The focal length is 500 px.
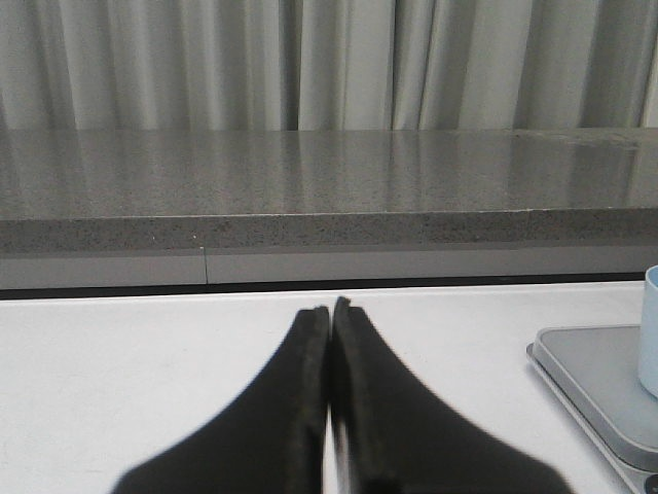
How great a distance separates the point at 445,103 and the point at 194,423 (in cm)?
98.5

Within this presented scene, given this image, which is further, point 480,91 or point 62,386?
point 480,91

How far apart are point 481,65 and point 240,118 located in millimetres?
576

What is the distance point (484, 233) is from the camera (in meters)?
0.581

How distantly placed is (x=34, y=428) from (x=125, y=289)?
215 millimetres

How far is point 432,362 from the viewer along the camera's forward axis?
45.9cm

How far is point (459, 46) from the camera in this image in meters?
1.160

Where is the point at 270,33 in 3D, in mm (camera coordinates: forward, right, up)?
(1079, -125, 406)

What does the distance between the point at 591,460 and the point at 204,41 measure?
101.0 centimetres

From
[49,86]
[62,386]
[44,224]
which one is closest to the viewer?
[62,386]

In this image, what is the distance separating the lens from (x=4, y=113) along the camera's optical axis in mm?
1076

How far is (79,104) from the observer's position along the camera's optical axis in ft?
3.531

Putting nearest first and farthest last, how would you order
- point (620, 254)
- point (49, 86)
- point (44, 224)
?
1. point (44, 224)
2. point (620, 254)
3. point (49, 86)

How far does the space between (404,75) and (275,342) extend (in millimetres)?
823

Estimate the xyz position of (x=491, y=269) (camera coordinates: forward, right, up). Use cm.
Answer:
(61.1, 19.6, -5.4)

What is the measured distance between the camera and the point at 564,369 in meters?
0.393

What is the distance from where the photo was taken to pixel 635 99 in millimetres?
1194

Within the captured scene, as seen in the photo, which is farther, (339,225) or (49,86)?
(49,86)

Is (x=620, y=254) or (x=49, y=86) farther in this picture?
(x=49, y=86)

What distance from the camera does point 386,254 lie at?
591 mm

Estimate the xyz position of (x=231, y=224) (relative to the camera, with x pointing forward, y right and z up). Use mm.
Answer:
(555, -108, -1)

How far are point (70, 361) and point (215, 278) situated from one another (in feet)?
0.564

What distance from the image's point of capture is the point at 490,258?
605 mm
